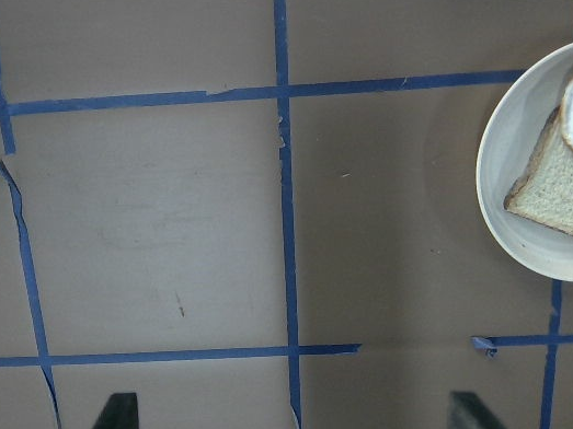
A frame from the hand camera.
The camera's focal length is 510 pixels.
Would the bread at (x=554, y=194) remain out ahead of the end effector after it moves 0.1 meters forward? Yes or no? Yes
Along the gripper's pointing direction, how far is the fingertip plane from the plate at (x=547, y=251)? 28.6 centimeters
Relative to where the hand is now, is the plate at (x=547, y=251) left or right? Right
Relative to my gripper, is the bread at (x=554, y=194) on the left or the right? Right
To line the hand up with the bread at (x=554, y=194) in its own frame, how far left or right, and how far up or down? Right: 23.8 centimeters, up: 5.2 centimeters
